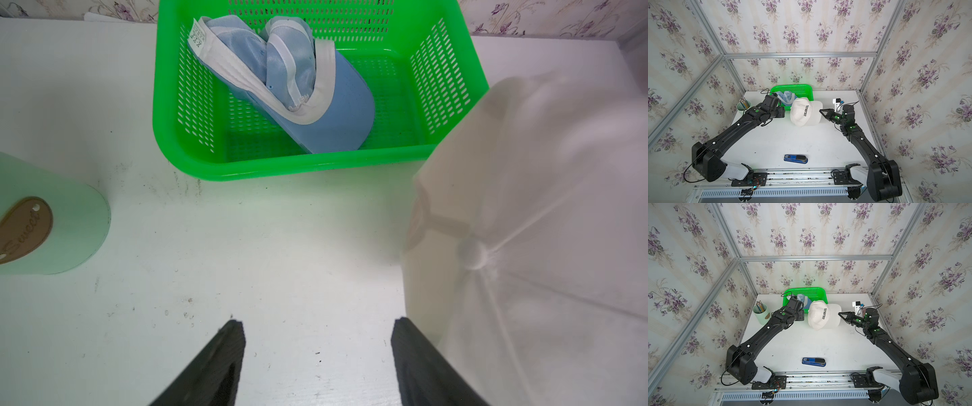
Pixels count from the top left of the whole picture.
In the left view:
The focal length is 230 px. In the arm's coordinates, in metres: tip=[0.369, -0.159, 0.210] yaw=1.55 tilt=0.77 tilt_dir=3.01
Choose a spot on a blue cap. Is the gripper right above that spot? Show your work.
Blue cap: at (316, 105)
Spot straight below the gripper: (303, 293)
Gap right in the image ≈ 0.015 m
Gap up in the image ≈ 0.244 m
Image right, in the arm's axes = (cos(yaw), sin(yaw)) = (cos(1.55), sin(1.55)) = (0.021, 1.000)
Image up, in the arm's axes = (-sin(yaw), cos(yaw)) = (-1.000, 0.021)
Move = gap right * image right + gap up * image up = 0.015 * (0.021, 1.000) + 0.244 * (-1.000, 0.021) = (-0.244, 0.020) m
Goal = tip + move = (0.369, -0.159) + (-0.244, 0.020) = (0.125, -0.139) m
Distance to move = sqrt((-0.244)^2 + 0.020^2) = 0.245 m
Lined up (within 0.02 m)? 0.245 >= 0.02, so no
